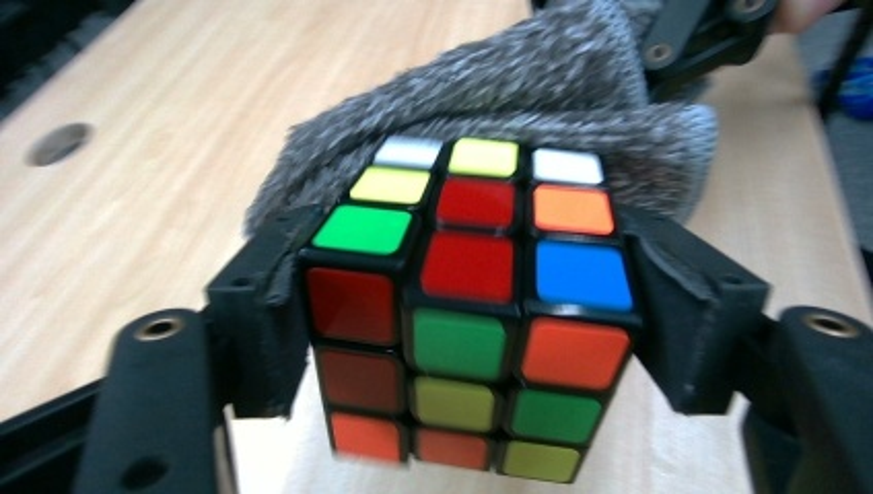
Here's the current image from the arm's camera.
The grey cloth located at column 540, row 87 doesn't move, so does the colour cube located at column 470, row 311 have to travel farther from the camera or closer to the camera to get to it?
farther
Is the colour cube located at column 470, row 311 narrow enough to fit between fingers that open to 0.9 in?
no
In the image, to move the colour cube located at column 470, row 311 to the grey cloth located at column 540, row 87, is the direction down or up?
up
